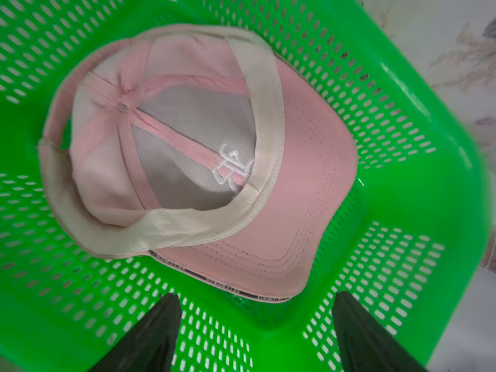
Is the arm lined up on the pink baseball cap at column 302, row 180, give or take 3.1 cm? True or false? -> False
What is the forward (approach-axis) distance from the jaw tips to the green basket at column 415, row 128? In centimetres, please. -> Around 11 cm
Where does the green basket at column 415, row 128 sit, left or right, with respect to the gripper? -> Right
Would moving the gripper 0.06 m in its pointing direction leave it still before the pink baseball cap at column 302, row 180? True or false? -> True
